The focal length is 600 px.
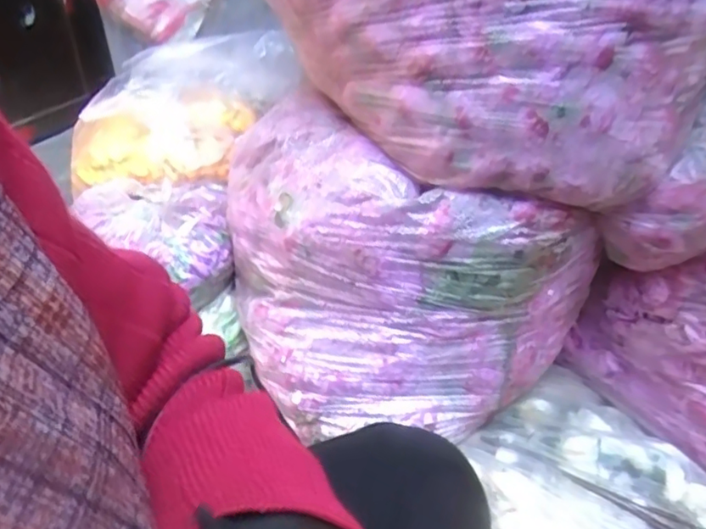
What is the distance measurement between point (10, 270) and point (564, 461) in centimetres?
65.3

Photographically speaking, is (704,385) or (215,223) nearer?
(704,385)

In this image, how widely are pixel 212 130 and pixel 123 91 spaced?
139mm

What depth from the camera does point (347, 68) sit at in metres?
0.587

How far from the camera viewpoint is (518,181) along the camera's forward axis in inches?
21.39

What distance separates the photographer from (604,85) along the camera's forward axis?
0.505 m

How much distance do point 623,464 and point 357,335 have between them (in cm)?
34.7

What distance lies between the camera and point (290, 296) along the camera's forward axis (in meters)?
0.689

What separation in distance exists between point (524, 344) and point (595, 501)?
18.5 centimetres

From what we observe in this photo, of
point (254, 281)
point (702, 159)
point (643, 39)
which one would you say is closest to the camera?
point (643, 39)

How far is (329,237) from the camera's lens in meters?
0.620

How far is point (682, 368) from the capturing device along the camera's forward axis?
2.299ft

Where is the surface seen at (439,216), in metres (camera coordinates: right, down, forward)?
(0.082, -0.045, 0.568)

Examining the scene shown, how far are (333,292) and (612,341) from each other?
373 millimetres

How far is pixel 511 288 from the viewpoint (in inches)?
24.18

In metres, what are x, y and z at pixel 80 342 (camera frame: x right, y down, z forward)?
(-0.096, 0.028, 0.211)

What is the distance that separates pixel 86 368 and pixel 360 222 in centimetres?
40.7

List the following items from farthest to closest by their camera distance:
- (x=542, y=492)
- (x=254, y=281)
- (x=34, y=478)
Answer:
(x=254, y=281) > (x=542, y=492) > (x=34, y=478)

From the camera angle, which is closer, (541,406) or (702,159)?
(702,159)

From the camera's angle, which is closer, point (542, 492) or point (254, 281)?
point (542, 492)

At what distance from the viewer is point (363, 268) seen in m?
0.618

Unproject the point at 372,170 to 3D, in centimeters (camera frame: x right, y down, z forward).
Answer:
(1.9, -9.4, 60.0)

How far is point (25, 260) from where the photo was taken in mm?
197
